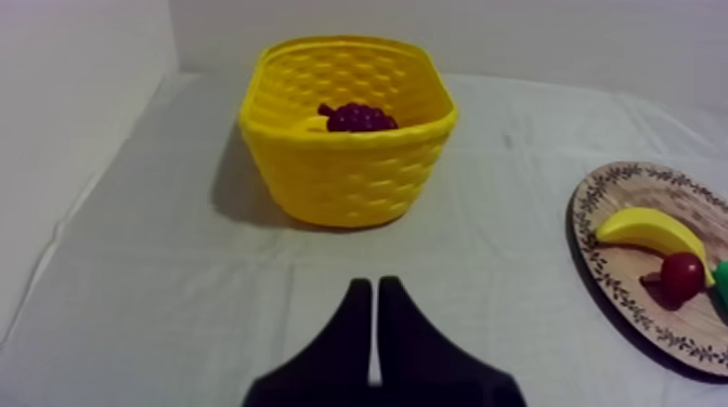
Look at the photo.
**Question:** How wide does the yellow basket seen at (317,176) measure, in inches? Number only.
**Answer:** 6.9

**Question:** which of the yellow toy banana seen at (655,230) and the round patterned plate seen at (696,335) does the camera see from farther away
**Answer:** yellow toy banana

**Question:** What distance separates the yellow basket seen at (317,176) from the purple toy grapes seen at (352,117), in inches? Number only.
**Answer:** 5.5

